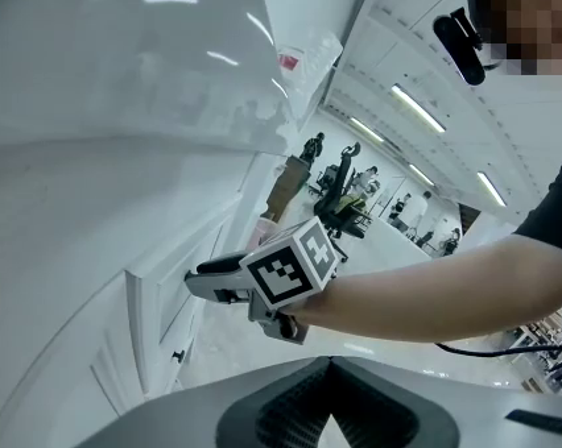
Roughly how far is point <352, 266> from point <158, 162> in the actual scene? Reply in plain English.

Around 2.462 meters.

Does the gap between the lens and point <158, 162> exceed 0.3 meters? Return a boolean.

false

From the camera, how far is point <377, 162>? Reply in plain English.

The camera is 5.250 meters from point <377, 162>.

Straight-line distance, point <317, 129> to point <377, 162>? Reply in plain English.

About 1.933 meters, straight-line.

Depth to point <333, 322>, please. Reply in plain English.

The camera is 0.209 meters from point <333, 322>.

